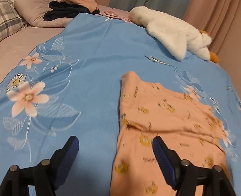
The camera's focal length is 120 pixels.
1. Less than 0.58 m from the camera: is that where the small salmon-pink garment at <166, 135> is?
Yes
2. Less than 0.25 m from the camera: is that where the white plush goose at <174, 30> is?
No
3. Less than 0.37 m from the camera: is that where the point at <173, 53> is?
No
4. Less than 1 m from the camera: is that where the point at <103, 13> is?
Yes
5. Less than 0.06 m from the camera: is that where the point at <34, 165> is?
No
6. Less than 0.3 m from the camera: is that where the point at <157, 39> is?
No
